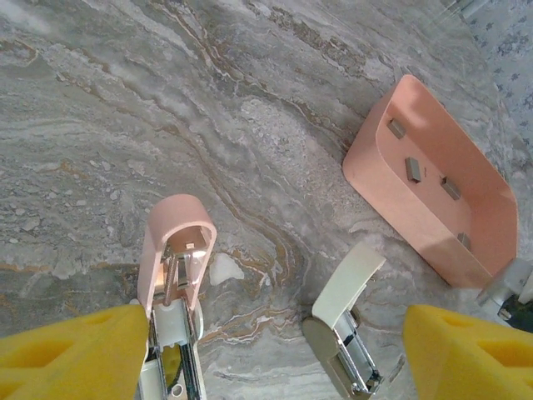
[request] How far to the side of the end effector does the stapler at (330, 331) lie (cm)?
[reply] right: 3.1
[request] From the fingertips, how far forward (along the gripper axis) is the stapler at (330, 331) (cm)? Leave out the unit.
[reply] 6.4
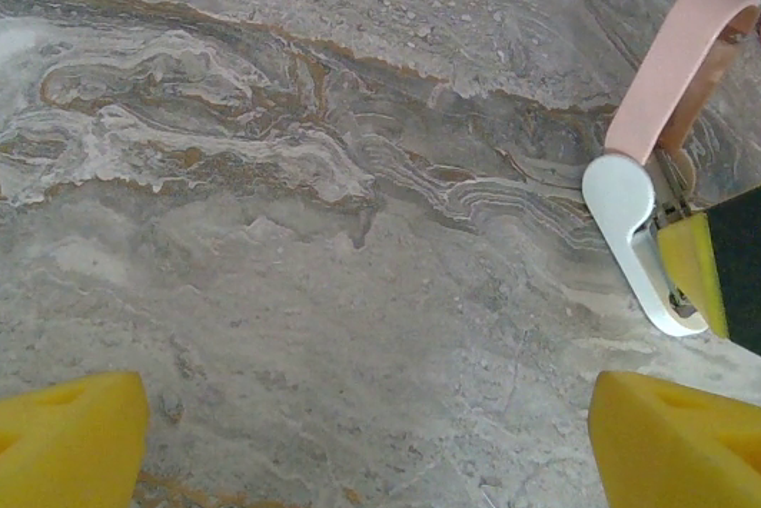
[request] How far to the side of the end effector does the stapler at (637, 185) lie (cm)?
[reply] right: 8.6
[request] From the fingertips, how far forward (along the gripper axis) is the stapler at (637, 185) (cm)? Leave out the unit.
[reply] 9.4
